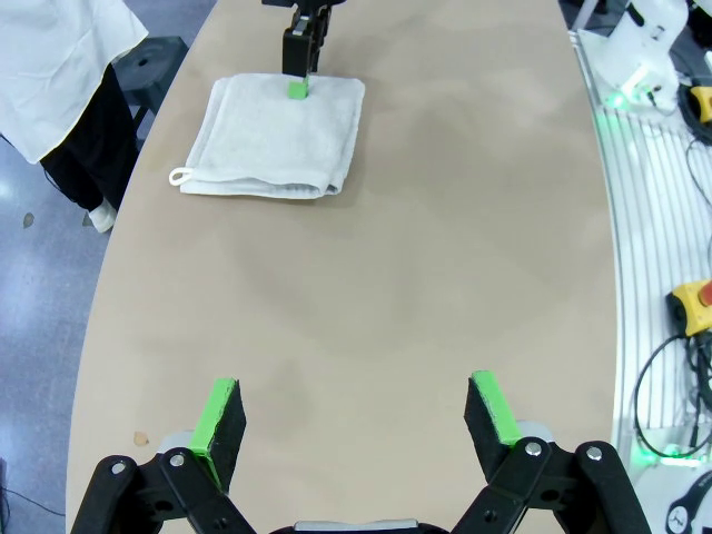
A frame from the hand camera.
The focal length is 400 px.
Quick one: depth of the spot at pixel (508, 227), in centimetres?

Approx. 42.0 centimetres

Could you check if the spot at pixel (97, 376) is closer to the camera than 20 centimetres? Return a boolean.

False

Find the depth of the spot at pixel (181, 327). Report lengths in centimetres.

Approx. 39.5 centimetres

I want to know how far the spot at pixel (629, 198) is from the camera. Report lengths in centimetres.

Approx. 58.2 centimetres

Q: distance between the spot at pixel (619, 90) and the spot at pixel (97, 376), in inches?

Approx. 38.7 inches

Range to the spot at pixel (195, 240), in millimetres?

Approx. 423 millimetres

